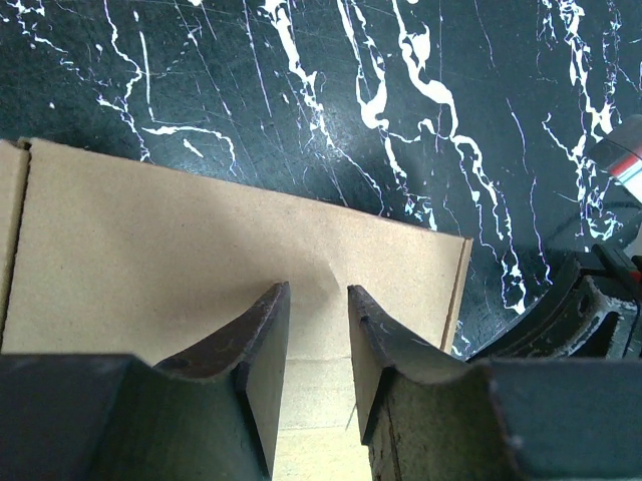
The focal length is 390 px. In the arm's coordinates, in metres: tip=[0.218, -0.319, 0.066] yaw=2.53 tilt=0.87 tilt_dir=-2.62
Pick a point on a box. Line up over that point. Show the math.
Box: pixel (130, 256)
Where the gripper would land: (312, 292)
Error right in the picture ≈ -0.063 m
Error up in the picture ≈ 0.017 m
Picture right, in the arm's axes = (cos(yaw), sin(yaw)) = (cos(2.53), sin(2.53)) = (-0.819, 0.574)
Picture up, in the arm's axes = (-sin(yaw), cos(yaw)) = (-0.574, -0.819)
Move = error right × picture right + error up × picture up = -0.063 × (-0.819, 0.574) + 0.017 × (-0.574, -0.819) = (0.042, -0.050) m
Goal = tip + move = (0.218, -0.319) + (0.042, -0.050) = (0.260, -0.369) m
Length of the move = √(0.042² + (-0.050)²) = 0.065 m
Already lined up (within 0.02 m)? 0.065 ≥ 0.02, so no
